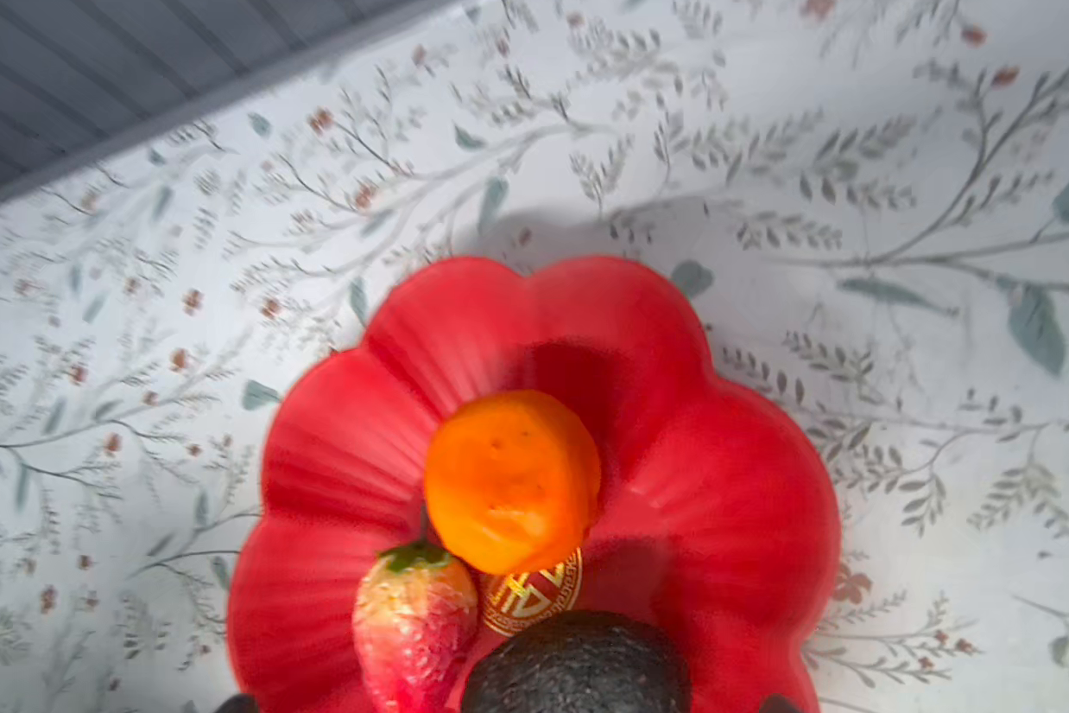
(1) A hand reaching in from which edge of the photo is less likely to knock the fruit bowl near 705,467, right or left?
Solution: Left
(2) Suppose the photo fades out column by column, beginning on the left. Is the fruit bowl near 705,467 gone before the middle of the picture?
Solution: No
